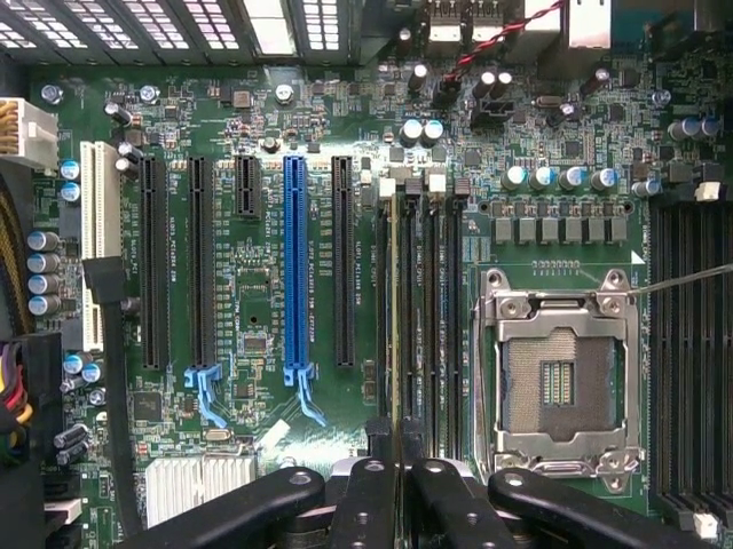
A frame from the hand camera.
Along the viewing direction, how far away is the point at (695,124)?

About 20.0 centimetres from the camera.

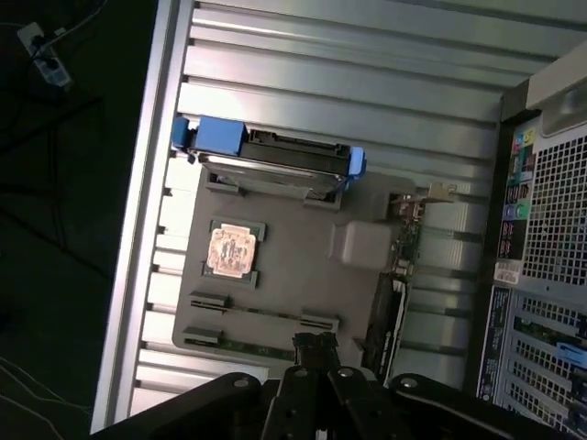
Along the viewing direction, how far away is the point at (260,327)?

About 36.1 centimetres from the camera.

